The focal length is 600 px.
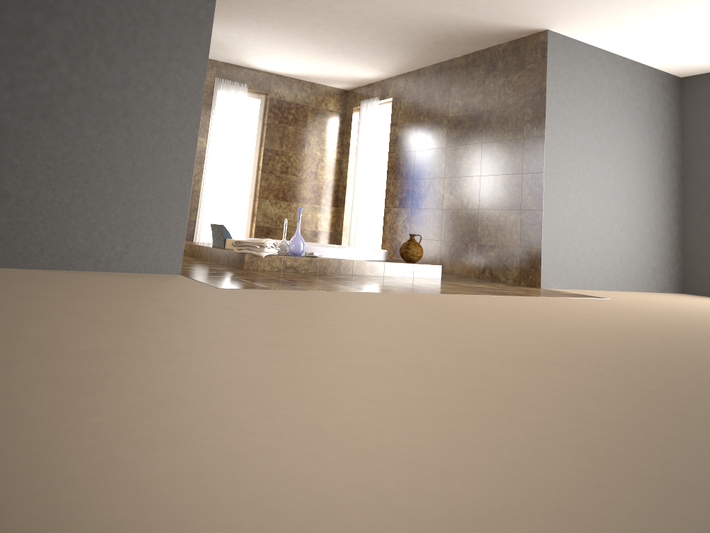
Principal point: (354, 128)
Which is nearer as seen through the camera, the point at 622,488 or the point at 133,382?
the point at 622,488

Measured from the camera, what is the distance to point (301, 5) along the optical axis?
588cm

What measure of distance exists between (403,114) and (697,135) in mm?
3442

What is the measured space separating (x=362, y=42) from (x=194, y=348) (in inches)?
215

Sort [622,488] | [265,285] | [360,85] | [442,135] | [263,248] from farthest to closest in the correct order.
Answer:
[360,85] > [442,135] > [263,248] > [265,285] > [622,488]

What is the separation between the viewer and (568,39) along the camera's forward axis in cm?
610

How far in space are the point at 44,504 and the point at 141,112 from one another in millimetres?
3280

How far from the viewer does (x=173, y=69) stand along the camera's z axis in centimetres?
392

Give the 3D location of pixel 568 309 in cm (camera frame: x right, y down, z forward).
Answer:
(130, 111, 366)

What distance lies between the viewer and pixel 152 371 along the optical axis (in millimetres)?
1355

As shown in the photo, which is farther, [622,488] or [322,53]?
[322,53]

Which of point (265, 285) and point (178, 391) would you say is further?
point (265, 285)

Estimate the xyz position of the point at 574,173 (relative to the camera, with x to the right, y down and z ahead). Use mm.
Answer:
(2172, 441, 5931)

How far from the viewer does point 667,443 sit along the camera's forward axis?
114 cm

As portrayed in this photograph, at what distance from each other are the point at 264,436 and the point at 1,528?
43cm

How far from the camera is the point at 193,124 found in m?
3.95

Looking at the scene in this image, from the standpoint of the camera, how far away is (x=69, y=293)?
251cm

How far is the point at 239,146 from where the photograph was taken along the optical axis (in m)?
8.14

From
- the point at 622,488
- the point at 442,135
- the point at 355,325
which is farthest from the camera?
the point at 442,135

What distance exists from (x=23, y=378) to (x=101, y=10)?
2941 millimetres

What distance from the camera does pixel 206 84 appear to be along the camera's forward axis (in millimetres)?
7997

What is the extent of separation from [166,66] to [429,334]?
2537mm

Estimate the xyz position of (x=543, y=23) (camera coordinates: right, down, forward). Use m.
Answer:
(1.82, -1.02, 5.80)
